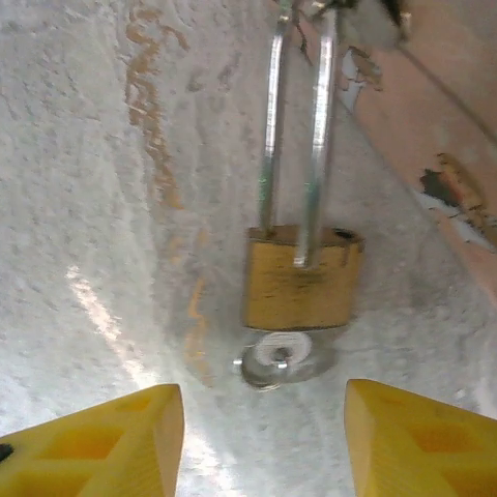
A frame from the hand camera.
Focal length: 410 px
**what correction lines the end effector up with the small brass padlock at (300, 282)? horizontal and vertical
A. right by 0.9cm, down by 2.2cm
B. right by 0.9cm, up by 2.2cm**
B

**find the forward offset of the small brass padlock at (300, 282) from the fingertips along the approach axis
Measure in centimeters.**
1.7cm.

